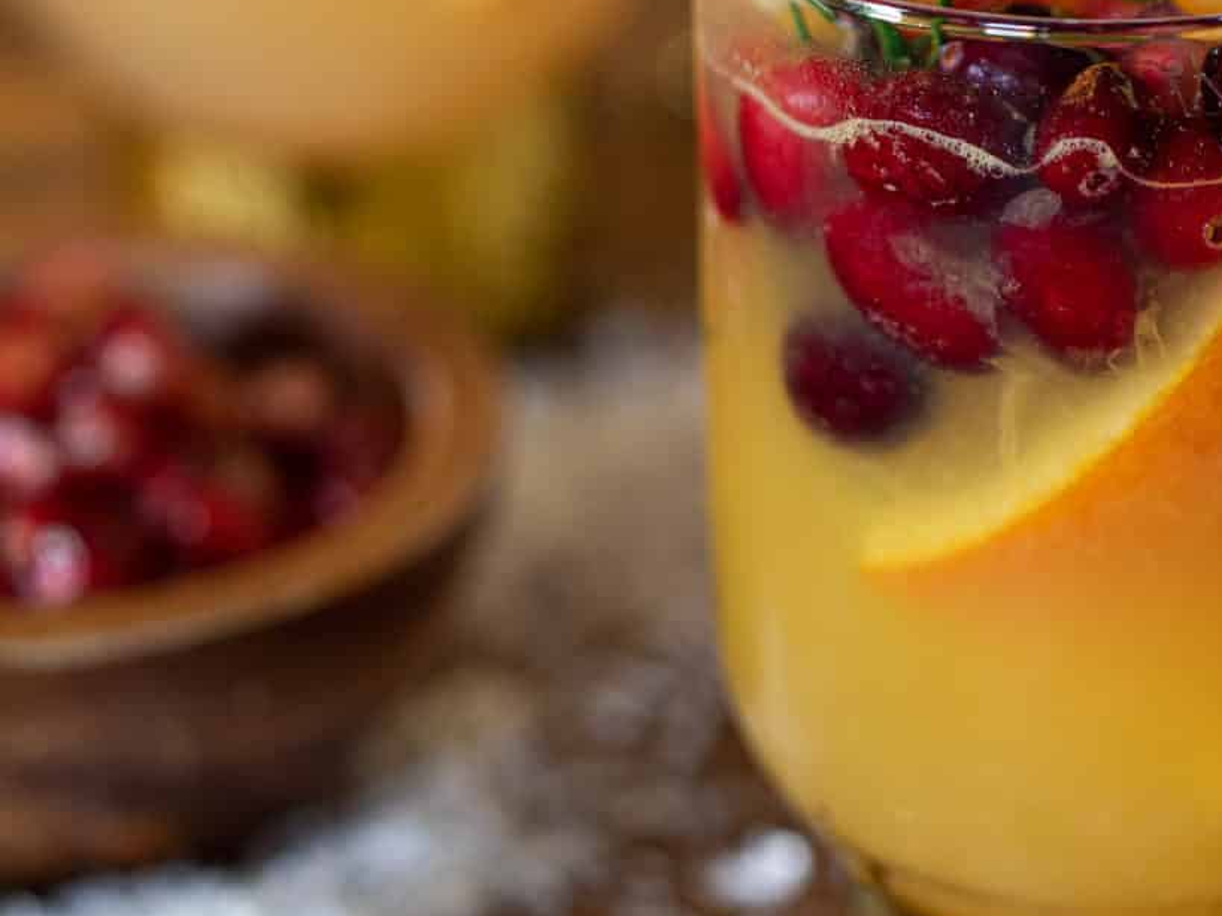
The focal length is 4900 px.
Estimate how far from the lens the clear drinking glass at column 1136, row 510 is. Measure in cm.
About 43.1 cm
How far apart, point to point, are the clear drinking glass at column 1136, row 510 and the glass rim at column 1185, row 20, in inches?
About 1.8 in
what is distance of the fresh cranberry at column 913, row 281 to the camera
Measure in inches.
About 16.9 in
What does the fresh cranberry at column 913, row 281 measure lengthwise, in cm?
About 1.9 cm
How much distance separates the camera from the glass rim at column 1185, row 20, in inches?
About 16.4 in
